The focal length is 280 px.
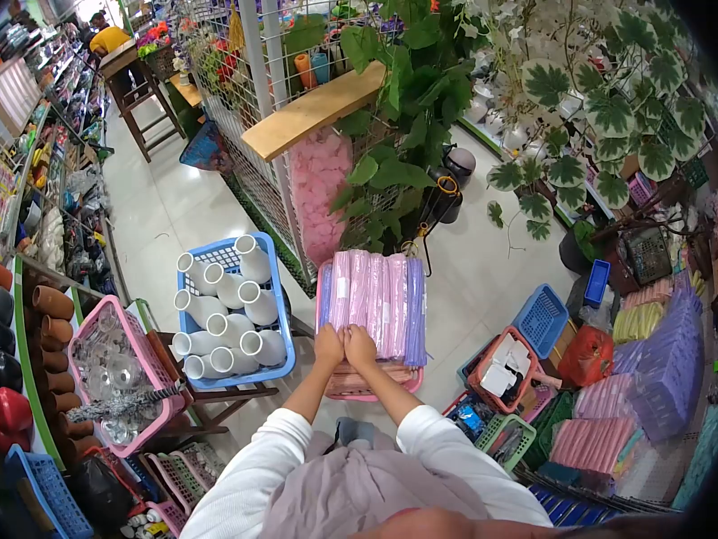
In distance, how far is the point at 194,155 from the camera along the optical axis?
1073mm

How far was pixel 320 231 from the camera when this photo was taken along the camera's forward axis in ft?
2.517

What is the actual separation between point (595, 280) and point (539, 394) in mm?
853

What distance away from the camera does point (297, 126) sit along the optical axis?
427mm

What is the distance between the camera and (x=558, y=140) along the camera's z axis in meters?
0.417

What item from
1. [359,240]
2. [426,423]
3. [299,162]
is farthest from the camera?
[359,240]

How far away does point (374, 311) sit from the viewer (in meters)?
0.749

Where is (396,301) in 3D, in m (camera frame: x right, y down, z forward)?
(0.108, 0.090, 0.774)

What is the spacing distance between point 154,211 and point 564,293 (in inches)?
125.81

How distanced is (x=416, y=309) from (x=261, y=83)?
2.165 feet

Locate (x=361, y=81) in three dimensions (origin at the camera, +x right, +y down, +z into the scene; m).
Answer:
(0.012, -0.385, 0.468)

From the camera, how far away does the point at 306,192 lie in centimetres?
64.1

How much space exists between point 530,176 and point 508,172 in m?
0.194

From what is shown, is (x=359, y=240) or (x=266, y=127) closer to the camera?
(x=266, y=127)

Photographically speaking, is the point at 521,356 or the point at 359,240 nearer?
the point at 359,240

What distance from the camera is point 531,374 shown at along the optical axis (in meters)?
1.217

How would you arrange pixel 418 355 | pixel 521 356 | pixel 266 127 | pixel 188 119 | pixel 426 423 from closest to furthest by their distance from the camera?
1. pixel 426 423
2. pixel 266 127
3. pixel 418 355
4. pixel 521 356
5. pixel 188 119

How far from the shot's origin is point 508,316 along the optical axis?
1.604 m

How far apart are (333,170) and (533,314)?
1.505 meters

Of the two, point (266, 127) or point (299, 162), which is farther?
point (299, 162)

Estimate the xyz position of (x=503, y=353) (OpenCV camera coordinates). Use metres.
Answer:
(0.757, 0.433, 1.239)

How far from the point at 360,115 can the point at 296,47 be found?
19.7 cm

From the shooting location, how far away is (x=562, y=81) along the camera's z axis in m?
0.214
